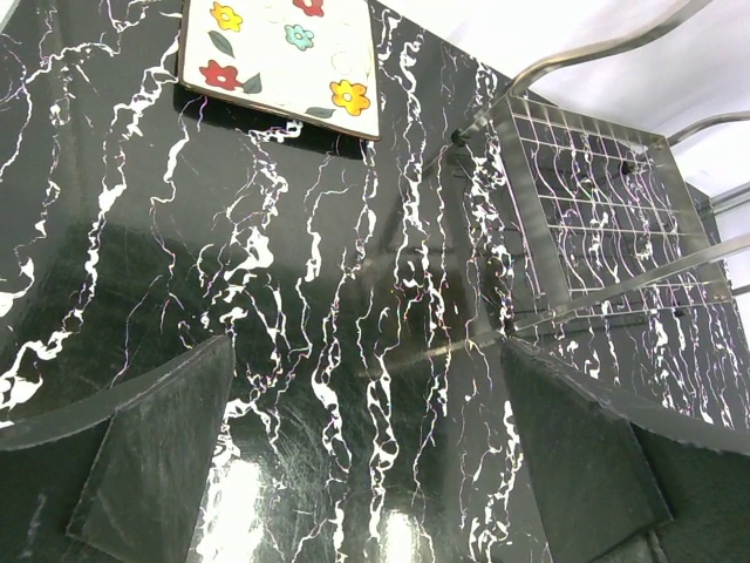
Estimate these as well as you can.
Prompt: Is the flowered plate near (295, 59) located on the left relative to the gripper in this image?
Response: Yep.

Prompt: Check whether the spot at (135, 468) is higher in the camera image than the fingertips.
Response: Nope.

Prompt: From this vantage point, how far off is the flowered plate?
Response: I'd estimate 49.4cm.

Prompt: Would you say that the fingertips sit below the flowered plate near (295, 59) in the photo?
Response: Yep.

